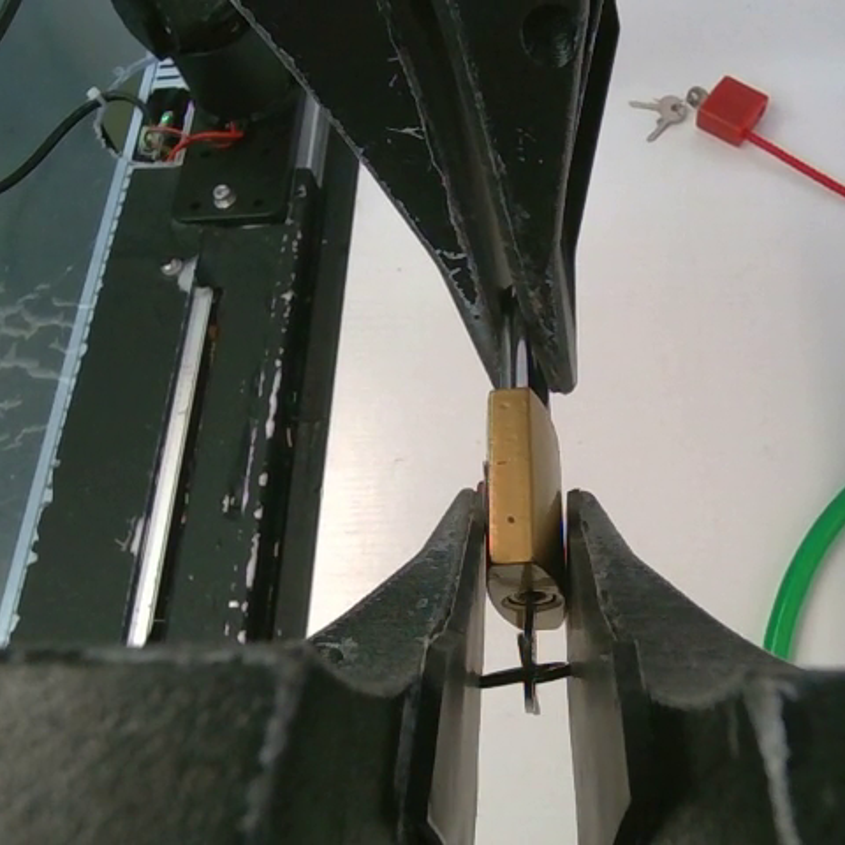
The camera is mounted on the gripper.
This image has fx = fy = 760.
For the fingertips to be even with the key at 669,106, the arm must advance 37 cm.
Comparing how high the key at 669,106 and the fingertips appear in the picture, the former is higher.
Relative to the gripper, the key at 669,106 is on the right.
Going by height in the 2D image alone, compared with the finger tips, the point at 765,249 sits higher.
